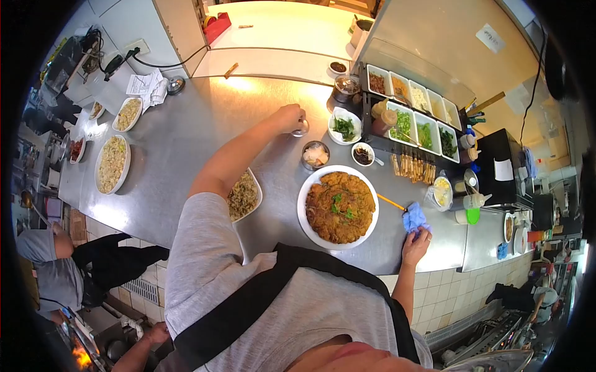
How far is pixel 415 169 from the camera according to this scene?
56.4 centimetres

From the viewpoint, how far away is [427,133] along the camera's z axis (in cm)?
55.2

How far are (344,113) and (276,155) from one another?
0.793 feet

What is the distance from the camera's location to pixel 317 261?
0.271m

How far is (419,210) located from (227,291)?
22.72 inches

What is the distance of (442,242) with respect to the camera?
1.848 feet

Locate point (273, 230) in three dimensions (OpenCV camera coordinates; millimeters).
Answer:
(-86, 98, 526)

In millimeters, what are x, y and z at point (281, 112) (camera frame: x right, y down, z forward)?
(-55, -204, 432)

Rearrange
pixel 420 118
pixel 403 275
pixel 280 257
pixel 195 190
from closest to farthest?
1. pixel 280 257
2. pixel 195 190
3. pixel 403 275
4. pixel 420 118

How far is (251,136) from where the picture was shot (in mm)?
375

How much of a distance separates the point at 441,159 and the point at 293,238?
635mm

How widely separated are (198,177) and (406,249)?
22.73 inches

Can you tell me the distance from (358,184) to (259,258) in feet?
1.166

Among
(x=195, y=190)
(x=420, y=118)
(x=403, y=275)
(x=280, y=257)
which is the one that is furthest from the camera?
(x=420, y=118)

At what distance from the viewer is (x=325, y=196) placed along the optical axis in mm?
495

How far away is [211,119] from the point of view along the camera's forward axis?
0.518m

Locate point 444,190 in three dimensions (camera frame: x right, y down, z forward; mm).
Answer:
(508, -19, 553)

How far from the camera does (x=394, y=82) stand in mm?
542

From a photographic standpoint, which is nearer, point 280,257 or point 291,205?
point 280,257

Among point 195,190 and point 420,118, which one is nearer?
point 195,190

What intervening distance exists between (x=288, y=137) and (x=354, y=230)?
0.328m

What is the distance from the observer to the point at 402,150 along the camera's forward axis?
0.565m
